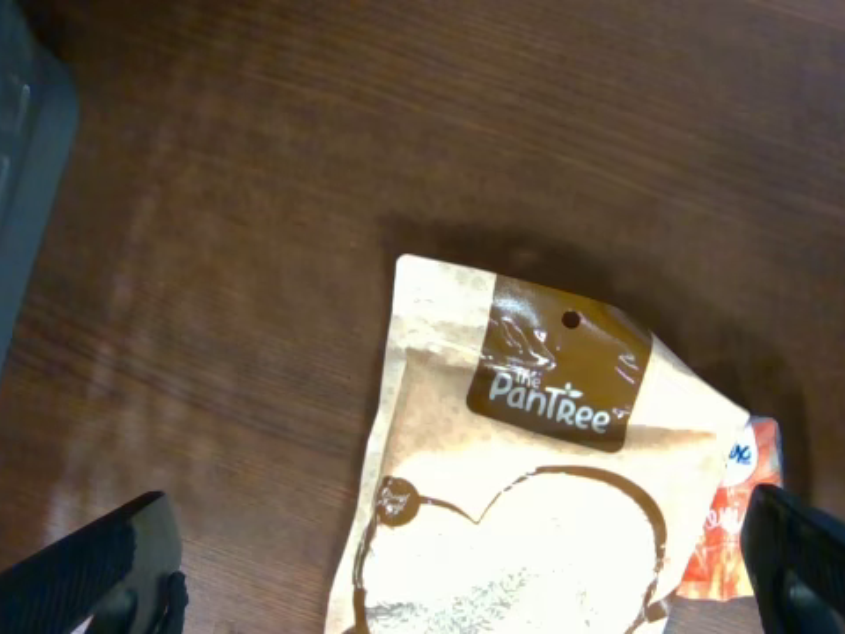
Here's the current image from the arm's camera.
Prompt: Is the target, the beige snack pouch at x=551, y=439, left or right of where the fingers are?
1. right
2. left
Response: 1.

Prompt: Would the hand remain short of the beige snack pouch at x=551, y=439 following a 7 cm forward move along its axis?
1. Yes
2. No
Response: 1.

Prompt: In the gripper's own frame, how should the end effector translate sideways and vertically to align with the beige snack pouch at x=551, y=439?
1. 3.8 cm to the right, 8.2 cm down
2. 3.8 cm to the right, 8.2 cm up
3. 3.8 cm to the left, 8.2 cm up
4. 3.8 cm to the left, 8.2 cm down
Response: 1.

